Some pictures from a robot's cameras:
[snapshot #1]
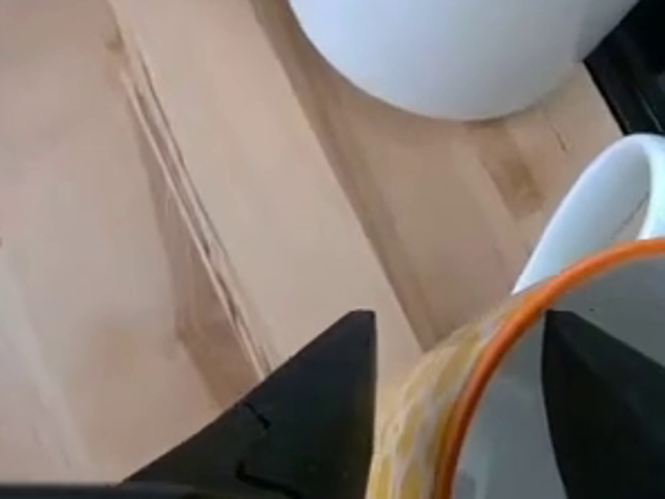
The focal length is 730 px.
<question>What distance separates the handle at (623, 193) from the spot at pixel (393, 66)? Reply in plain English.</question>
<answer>roughly 7.6 centimeters</answer>
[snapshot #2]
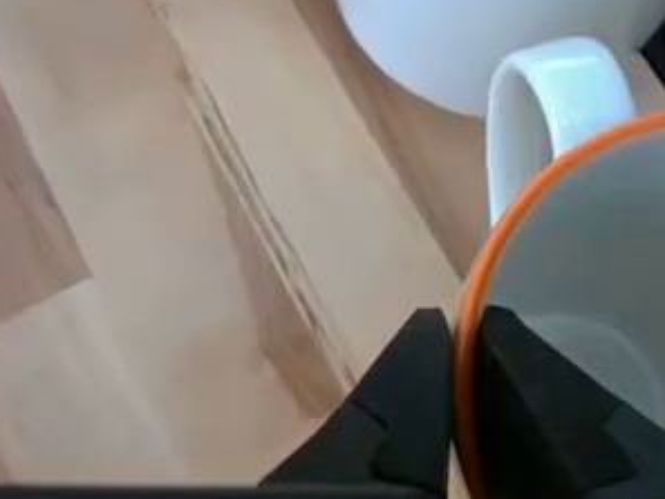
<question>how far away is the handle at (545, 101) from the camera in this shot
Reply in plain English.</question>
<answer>Looks like 11.4 centimeters.</answer>
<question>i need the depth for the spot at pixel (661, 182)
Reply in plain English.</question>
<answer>That's 11.2 centimeters.</answer>
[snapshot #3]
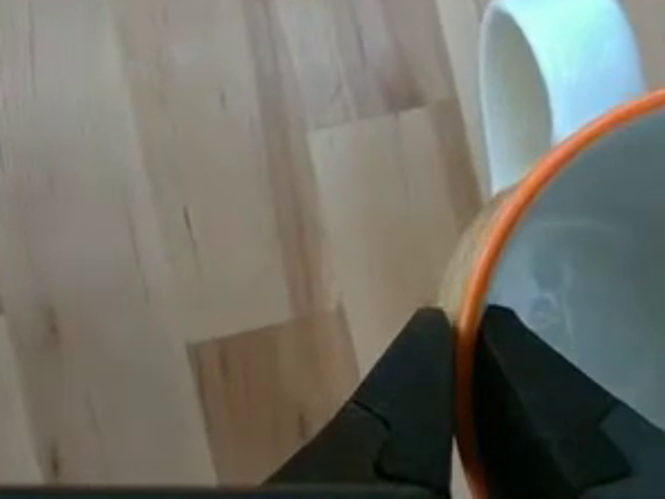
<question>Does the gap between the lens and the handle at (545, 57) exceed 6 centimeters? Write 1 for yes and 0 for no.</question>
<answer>1</answer>
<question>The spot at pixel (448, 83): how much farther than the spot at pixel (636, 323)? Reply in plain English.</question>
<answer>The spot at pixel (448, 83) sits 7.0 centimeters further back.</answer>
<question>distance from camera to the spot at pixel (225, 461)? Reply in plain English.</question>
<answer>About 20.3 centimeters.</answer>
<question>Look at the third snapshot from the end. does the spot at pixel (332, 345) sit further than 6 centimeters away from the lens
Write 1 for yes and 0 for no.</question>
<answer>1</answer>
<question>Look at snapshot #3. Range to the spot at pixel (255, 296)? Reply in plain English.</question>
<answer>It's about 20.2 centimeters away.</answer>
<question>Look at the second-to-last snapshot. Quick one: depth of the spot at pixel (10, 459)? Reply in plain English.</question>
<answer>19.1 centimeters or so.</answer>
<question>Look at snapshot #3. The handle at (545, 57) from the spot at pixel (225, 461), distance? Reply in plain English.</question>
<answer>Straight line: 13.9 centimeters.</answer>
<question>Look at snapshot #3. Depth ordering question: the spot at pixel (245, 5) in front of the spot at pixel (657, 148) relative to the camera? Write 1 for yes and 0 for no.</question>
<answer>0</answer>
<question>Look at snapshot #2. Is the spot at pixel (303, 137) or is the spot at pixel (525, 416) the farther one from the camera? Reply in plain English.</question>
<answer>The spot at pixel (303, 137) lies farther out.</answer>
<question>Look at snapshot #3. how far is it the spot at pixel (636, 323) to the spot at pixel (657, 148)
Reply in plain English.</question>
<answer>roughly 3.6 centimeters</answer>
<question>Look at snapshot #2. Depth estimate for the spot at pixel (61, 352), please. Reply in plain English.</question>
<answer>The camera is 19.8 centimeters from the spot at pixel (61, 352).</answer>
